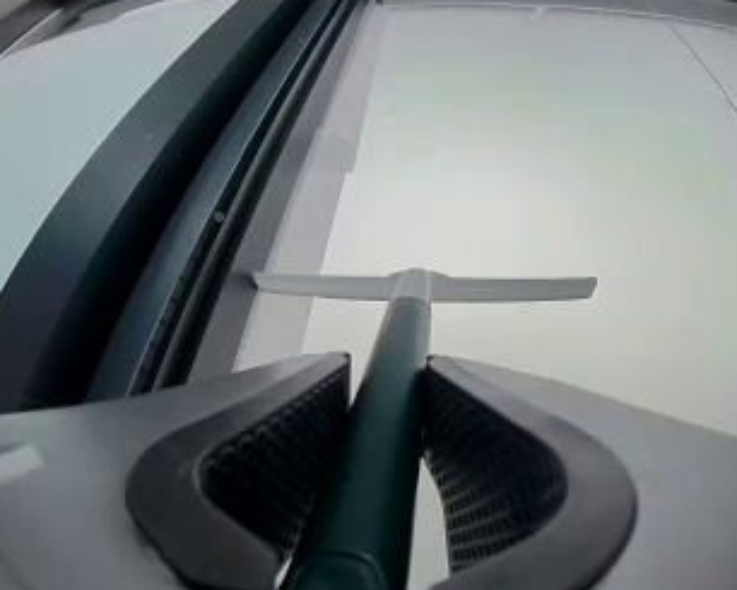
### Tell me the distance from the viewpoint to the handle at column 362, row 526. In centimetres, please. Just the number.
7.6

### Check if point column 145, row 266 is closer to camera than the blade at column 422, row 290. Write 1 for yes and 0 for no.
0

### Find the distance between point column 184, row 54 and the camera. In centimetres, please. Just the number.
27.7

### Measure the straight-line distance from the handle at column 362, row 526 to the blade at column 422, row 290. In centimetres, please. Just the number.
10.4

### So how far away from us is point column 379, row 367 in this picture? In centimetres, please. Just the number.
12.3

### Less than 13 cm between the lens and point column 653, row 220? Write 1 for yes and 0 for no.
0

